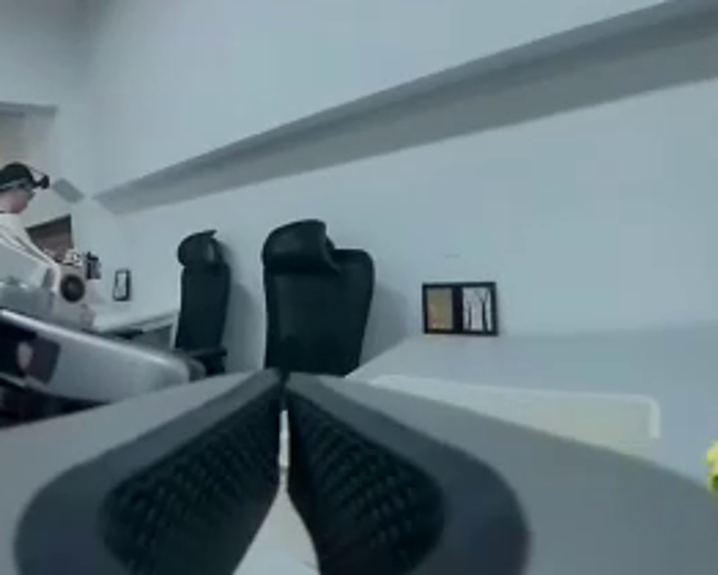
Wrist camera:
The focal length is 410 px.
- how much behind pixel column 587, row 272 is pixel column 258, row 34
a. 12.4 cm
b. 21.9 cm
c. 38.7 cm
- b. 21.9 cm
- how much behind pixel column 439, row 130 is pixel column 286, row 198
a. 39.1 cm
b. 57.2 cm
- a. 39.1 cm
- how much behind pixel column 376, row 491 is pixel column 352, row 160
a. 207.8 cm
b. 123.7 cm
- b. 123.7 cm
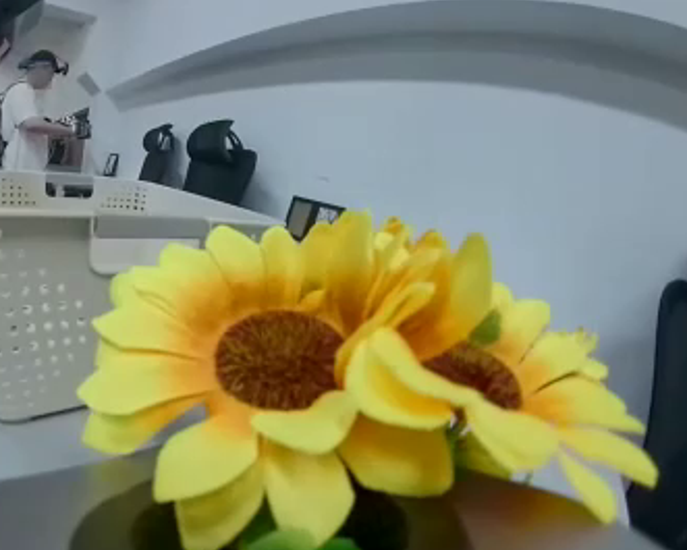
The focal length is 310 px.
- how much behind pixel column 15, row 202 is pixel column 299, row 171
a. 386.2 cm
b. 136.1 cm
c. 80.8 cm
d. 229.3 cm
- c. 80.8 cm
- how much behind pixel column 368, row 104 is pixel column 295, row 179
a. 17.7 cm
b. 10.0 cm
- a. 17.7 cm
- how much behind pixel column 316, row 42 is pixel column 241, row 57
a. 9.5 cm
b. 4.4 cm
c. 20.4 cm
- c. 20.4 cm
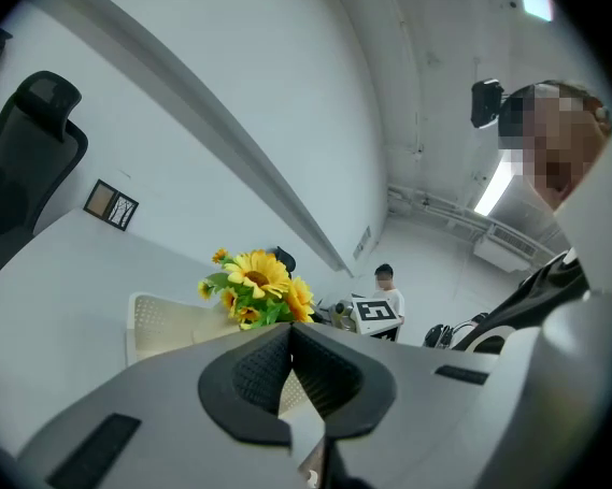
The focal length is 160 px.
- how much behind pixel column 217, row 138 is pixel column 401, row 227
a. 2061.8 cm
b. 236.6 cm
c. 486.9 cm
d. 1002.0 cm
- b. 236.6 cm
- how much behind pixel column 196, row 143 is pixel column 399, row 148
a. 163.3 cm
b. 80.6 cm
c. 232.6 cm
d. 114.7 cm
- d. 114.7 cm
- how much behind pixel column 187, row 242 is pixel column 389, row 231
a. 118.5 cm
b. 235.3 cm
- b. 235.3 cm
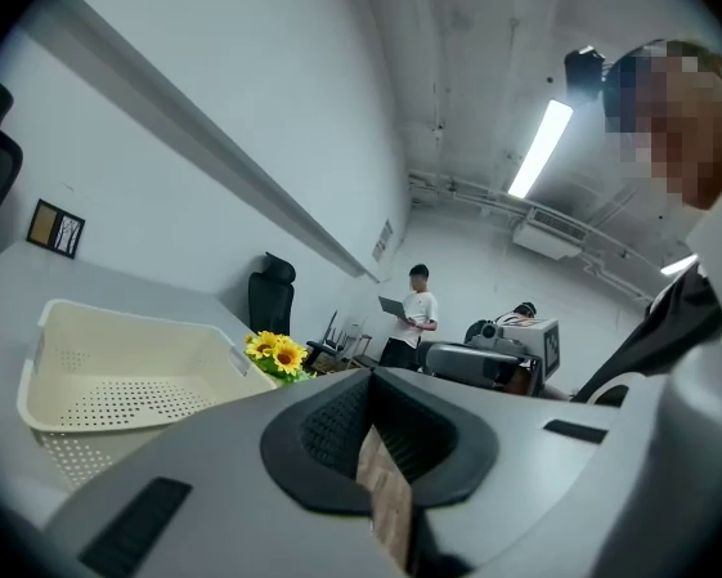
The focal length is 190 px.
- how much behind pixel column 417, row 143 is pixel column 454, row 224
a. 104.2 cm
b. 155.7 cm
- a. 104.2 cm
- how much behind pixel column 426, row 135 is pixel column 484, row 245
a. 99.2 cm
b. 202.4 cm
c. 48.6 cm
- a. 99.2 cm
